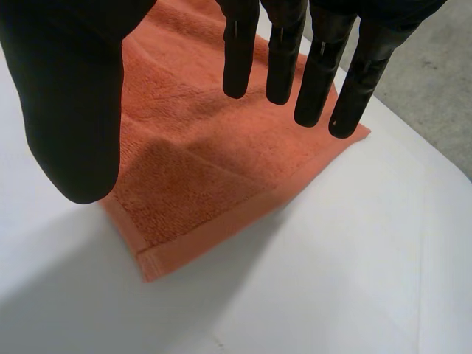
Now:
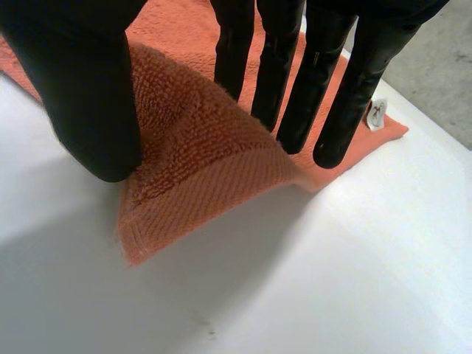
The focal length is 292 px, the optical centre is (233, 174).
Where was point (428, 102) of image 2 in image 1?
[398, 103]
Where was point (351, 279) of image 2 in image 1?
[320, 291]
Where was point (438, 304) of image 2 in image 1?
[388, 302]
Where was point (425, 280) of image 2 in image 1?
[379, 284]
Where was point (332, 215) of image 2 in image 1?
[306, 238]
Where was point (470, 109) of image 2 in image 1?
[434, 110]
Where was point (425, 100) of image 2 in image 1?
[396, 102]
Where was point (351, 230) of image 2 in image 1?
[321, 249]
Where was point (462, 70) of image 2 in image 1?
[427, 75]
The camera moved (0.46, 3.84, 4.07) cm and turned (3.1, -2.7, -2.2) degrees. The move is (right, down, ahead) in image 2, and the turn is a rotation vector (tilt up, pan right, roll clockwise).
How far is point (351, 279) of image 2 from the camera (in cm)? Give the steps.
Match in image 1: (320, 291)
Lens distortion: small
Corrected for the turn = (320, 291) rotated by (-3.1, 2.7, 2.2) degrees = (332, 315)
Disparity in y = 315 − 279 = 36 px
Pixels from centre = 315 − 174 = 141 px
Depth = (focal length × move down − pixels from centre × move ahead) / disparity = (292 × 3.84 − 141 × 4.07) / 36 = (1121.28 − 573.87) / 36 = 547.41 / 36 = 15.2 cm
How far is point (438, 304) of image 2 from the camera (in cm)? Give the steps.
Match in image 1: (388, 302)
Lens distortion: small
Corrected for the turn = (388, 302) rotated by (-3.1, 2.7, 2.2) degrees = (405, 332)
Disparity in x = 405 − 438 = -33 px
Pixels from centre = 405 − 233 = 172 px
Depth = (focal length × move right − pixels from centre × move ahead) / disparity = (292 × 0.46 − 172 × 4.07) / (-33) = (134.32 − 700.04) / (-33) = -565.72 / (-33) = 17.1 cm
